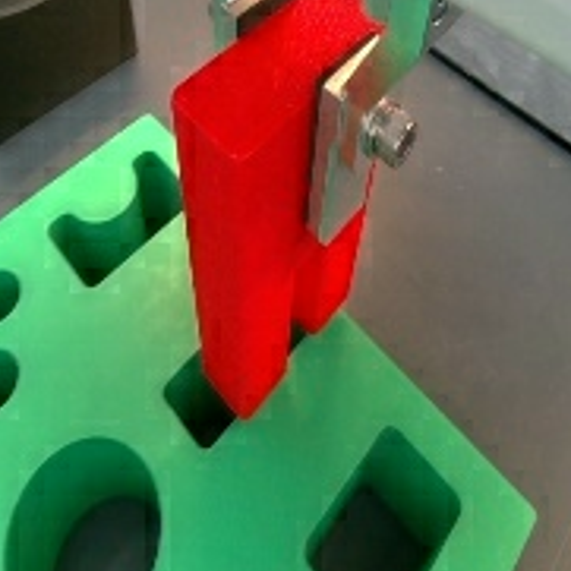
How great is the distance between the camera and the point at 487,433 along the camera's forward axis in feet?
0.817

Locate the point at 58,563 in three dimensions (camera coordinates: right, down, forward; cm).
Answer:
(-9.6, 8.8, 20.5)

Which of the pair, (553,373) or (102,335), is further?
(553,373)

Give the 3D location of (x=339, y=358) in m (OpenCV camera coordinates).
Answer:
(0.022, 0.022, 0.206)

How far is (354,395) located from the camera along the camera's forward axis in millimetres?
199

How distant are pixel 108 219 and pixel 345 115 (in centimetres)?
15.4

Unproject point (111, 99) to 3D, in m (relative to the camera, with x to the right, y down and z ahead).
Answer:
(-0.124, -0.100, 0.344)

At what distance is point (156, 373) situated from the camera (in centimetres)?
19.6

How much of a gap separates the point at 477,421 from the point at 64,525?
0.197 meters

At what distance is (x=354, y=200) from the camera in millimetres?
142

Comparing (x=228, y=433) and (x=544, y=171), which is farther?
(x=544, y=171)

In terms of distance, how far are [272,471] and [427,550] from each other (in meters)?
0.083

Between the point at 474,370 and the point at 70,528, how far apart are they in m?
0.205

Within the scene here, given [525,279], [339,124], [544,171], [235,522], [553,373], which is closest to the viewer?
[339,124]

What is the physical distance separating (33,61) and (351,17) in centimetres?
25.9

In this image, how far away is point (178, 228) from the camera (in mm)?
230

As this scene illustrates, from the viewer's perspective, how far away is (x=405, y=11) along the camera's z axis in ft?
0.317

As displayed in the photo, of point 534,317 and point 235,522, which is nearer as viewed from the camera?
point 235,522

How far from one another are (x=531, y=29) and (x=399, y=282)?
22.4 cm

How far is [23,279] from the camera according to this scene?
8.31 inches

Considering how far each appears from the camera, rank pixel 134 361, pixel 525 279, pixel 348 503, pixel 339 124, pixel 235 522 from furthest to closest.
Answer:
pixel 525 279, pixel 348 503, pixel 134 361, pixel 235 522, pixel 339 124

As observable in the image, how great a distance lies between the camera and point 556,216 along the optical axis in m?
0.320

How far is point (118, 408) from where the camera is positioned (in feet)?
0.616
